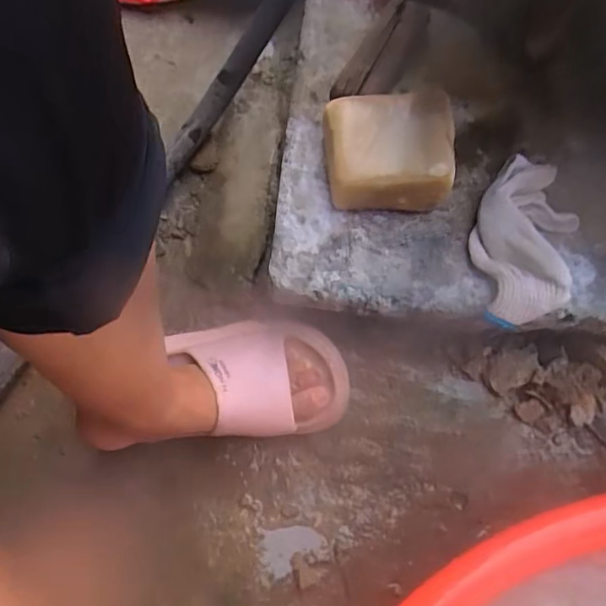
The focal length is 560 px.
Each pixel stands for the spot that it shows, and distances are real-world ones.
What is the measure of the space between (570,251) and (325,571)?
0.360 m

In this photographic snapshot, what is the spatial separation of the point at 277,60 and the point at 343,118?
24.6 centimetres

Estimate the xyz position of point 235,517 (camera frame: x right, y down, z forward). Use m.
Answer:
(-0.064, 0.204, 0.534)

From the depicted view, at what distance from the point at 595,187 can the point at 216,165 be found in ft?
1.236

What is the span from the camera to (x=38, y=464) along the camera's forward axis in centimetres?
54.3

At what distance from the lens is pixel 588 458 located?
1.761ft

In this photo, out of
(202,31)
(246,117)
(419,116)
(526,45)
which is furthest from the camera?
(202,31)

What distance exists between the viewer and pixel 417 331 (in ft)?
1.723

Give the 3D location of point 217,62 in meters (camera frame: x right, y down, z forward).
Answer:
(-0.102, -0.286, 0.669)

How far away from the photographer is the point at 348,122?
44.6cm

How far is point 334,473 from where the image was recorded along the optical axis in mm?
544

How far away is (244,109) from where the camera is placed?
622mm

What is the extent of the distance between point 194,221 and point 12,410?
26.5cm

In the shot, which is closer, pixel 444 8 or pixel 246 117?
pixel 444 8

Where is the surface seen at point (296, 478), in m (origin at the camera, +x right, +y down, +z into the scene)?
(-0.006, 0.170, 0.544)

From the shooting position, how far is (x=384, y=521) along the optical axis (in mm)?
532

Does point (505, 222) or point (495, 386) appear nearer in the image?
point (505, 222)

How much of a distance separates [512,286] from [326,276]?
0.148 m

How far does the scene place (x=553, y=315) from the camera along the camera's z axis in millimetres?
470

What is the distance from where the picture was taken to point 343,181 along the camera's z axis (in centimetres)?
44.6

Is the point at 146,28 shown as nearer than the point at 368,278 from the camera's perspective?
No

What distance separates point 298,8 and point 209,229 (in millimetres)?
252

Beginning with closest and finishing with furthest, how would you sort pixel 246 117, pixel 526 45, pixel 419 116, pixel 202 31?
pixel 419 116, pixel 526 45, pixel 246 117, pixel 202 31
